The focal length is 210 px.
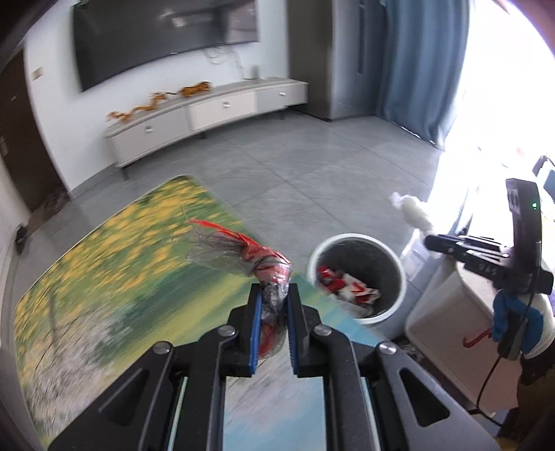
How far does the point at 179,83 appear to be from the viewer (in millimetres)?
1304

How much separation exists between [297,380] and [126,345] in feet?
0.67

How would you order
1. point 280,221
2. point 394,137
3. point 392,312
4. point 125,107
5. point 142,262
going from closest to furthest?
point 142,262 < point 392,312 < point 280,221 < point 125,107 < point 394,137

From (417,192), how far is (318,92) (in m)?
1.32

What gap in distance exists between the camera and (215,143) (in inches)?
61.57

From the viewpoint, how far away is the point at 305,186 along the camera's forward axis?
113.3 centimetres

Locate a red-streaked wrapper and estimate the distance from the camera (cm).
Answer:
[243, 253], 13.2 cm

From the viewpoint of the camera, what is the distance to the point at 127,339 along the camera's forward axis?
192 mm

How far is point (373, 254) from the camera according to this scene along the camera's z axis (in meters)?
0.55

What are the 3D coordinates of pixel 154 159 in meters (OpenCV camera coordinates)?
(-0.988, -0.611, 1.473)

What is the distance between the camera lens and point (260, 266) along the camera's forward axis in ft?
0.41

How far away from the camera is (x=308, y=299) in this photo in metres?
0.23

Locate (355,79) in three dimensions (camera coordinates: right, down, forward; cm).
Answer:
(79.9, -152.3, 159.1)

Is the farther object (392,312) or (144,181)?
(144,181)

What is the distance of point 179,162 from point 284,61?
5.051ft

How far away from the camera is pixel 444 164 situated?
1.40 m

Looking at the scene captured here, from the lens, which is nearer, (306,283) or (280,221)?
(306,283)

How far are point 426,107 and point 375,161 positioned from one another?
1.16 m
